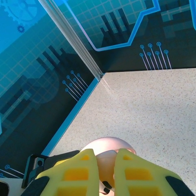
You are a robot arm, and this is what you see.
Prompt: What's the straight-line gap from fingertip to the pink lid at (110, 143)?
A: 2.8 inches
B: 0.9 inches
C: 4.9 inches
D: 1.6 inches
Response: B

